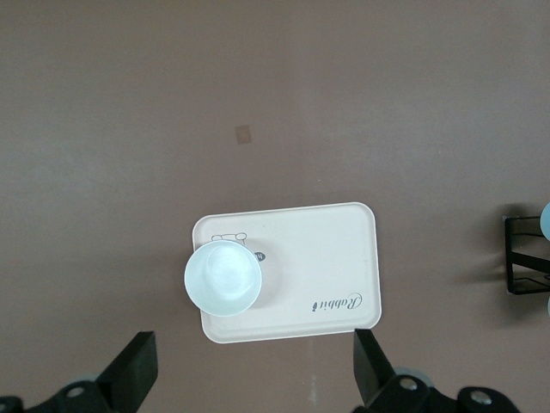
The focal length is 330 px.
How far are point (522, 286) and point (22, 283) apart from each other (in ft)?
2.82

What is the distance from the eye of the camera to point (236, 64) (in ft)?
1.80

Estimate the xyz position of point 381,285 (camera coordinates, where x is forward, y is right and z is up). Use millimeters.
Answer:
(571, 178, -129)

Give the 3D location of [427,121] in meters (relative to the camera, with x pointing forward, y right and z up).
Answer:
(0.555, 0.251, 0.148)

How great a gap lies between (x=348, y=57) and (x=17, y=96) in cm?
55.6

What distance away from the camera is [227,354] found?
578 millimetres

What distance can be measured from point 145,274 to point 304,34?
483 mm

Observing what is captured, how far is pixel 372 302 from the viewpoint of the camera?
57.1cm

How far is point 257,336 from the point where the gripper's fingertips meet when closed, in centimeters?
44.0

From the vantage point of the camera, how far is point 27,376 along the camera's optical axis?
0.58m

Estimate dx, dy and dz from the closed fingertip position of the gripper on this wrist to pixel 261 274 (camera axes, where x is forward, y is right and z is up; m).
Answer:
(0.353, -0.015, -0.038)

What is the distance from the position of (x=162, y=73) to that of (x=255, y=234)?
30.9 centimetres

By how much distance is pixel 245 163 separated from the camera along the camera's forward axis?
1.834 feet

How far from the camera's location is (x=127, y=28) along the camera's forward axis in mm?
546

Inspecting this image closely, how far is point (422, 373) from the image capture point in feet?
1.90

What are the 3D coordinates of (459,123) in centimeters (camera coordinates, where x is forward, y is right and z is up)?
(55.5, 30.5, 14.6)

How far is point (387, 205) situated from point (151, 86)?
44.2 centimetres

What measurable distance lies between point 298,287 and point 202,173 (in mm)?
253

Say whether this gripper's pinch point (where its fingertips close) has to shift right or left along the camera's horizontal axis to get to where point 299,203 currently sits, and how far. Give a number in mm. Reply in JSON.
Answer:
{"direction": "right", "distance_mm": 47}

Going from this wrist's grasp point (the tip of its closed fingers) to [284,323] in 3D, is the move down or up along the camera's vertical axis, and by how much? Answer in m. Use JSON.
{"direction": "down", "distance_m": 0.132}

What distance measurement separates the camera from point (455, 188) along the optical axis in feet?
1.84

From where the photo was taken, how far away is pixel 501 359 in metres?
0.58
